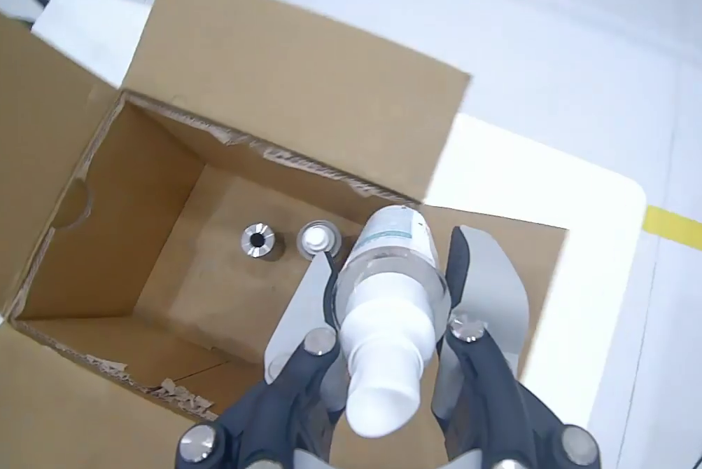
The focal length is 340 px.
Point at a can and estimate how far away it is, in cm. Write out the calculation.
Pixel: (318, 238)
Endpoints: (297, 242), (341, 236)
Span in pixels = √((341 − 297)² + (242 − 236)²) = 44 px
Real span ≈ 4.3 cm
Depth = focal length × real span ÷ span in pixels = 340 × 4.3 ÷ 44 = 33.2 cm
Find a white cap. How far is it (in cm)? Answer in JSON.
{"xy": [392, 282], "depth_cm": 9.6}
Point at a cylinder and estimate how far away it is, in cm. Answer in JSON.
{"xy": [259, 241], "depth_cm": 40.4}
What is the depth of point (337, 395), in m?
0.090
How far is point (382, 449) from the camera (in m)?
0.268
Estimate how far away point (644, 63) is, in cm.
124.0
